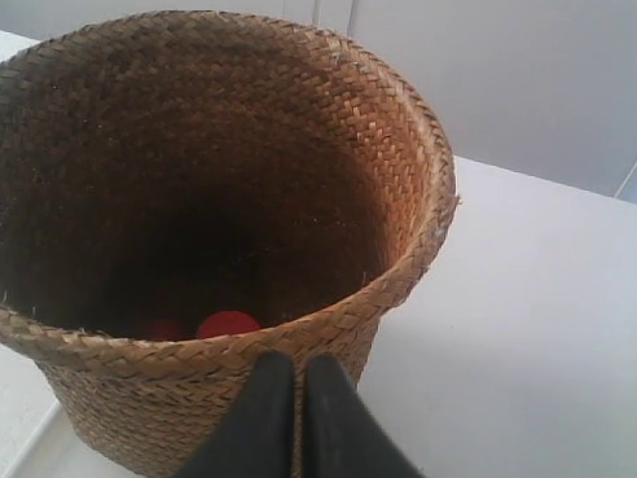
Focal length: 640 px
> How far away from the viewer does the point at (469, 93) sit? (in centimeters) A rough figure will do.
112 cm
> How far does the camera sit from the straw basket at (148, 402)? (in centimeters) A rough figure will do.
30 cm
